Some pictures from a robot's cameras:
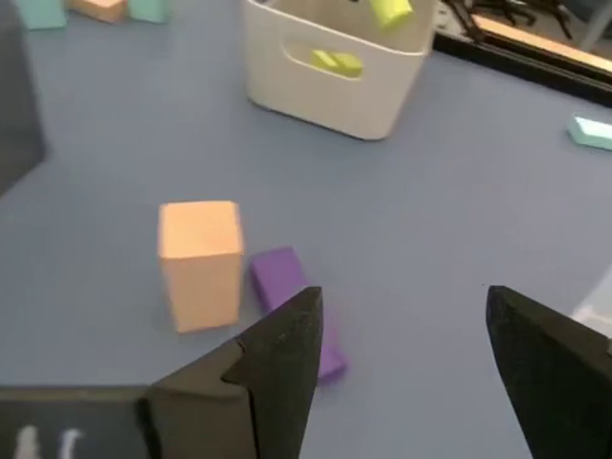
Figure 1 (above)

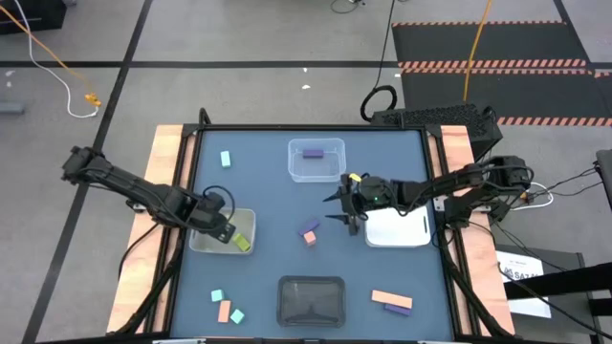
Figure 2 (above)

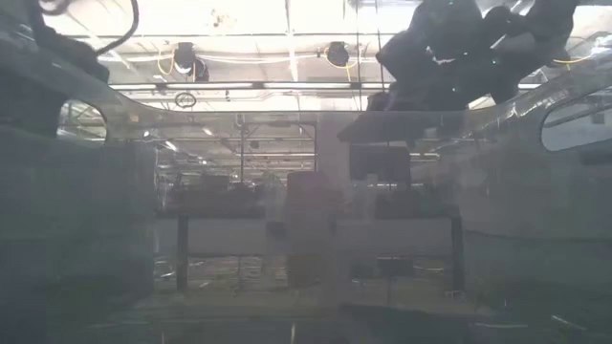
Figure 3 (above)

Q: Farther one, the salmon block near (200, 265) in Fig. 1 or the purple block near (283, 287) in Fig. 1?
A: The purple block
